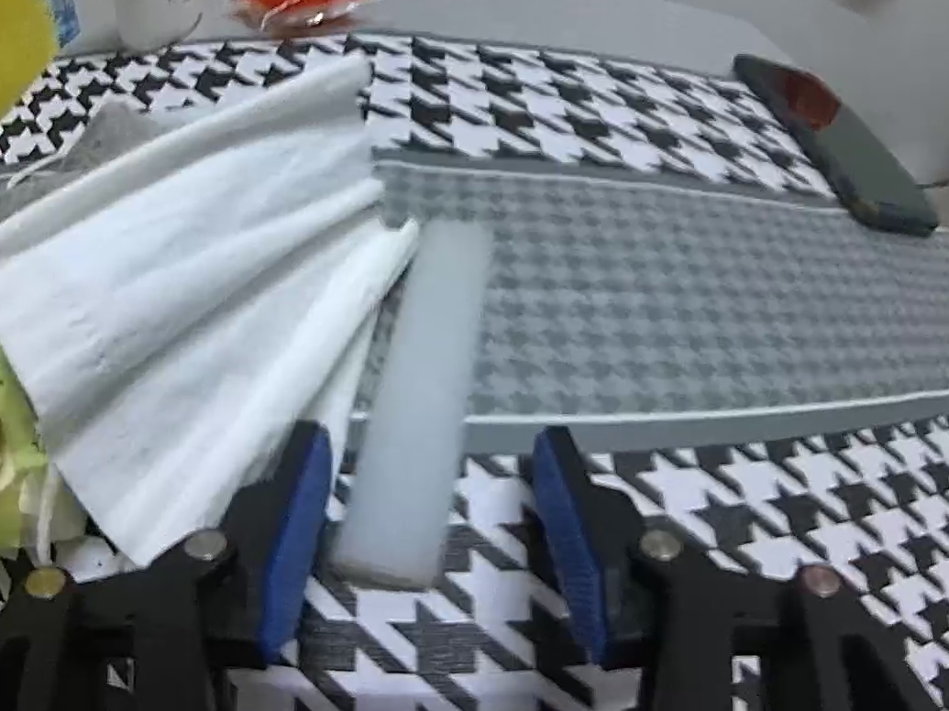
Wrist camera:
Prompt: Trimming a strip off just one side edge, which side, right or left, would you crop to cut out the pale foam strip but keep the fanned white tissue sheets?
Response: right

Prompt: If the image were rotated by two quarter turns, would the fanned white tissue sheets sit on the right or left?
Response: right

